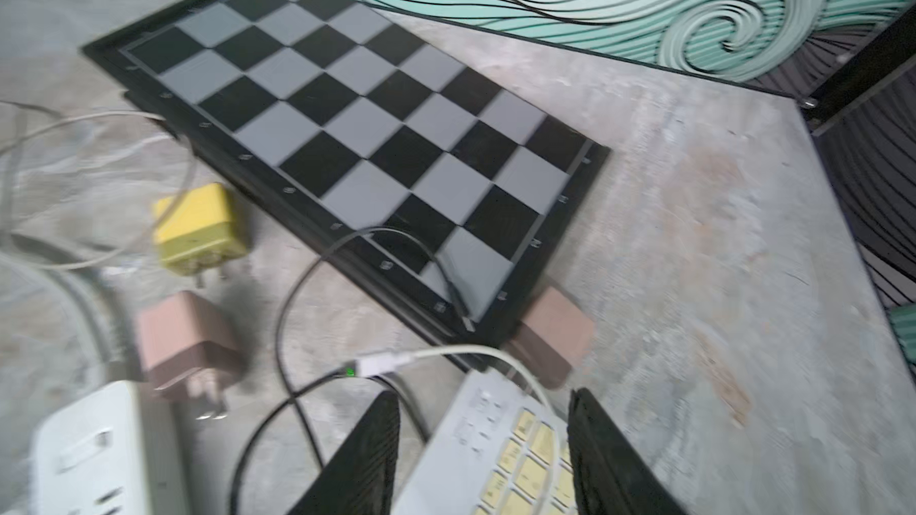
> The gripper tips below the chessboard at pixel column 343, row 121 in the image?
Yes
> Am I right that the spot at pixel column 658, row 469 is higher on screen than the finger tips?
No
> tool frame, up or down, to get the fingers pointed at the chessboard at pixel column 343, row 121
Up
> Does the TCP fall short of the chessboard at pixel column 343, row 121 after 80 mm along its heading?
Yes
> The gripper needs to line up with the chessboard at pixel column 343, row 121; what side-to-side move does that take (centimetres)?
Left: 9.8 cm
